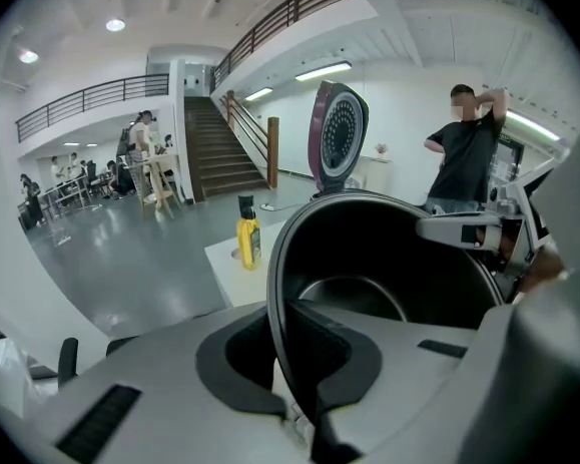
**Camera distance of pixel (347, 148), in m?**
0.418m

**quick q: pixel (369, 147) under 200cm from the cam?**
no

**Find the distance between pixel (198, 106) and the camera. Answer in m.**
3.210m

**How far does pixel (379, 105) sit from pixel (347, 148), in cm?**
279.6cm

